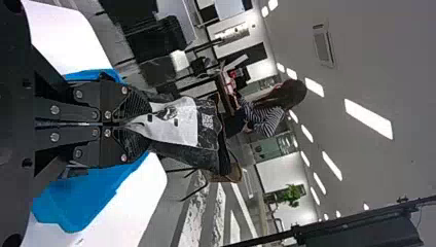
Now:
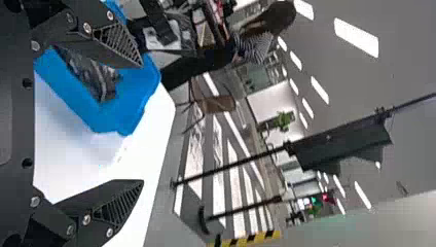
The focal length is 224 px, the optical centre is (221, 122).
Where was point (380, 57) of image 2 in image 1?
[394, 139]
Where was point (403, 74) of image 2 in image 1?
[423, 160]
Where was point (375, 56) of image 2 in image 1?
[390, 137]
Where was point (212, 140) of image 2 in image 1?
[214, 210]
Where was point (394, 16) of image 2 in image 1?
[405, 102]
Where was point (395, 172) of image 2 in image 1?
out of view
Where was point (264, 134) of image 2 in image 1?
[272, 206]
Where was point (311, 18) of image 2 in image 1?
[321, 95]
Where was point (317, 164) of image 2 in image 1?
out of view
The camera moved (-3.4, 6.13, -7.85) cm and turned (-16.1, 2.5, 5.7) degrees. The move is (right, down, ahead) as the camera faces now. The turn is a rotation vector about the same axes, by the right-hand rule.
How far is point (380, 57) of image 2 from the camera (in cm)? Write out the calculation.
Same point in image 1: (394, 139)
Lens distortion: small
Without the rotation = (394, 139) rotated by (16.1, -2.5, -5.7) degrees = (381, 59)
Disparity in y = 59 - 57 = 2 px, too small to triangulate
Depth ≈ 298.5 cm
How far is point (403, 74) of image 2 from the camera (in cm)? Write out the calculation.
Same point in image 1: (423, 160)
Lens distortion: small
Without the rotation = (423, 160) rotated by (16.1, -2.5, -5.7) degrees = (406, 77)
Disparity in x = 406 - 403 = 3 px, too small to triangulate
Depth ≈ 266.5 cm
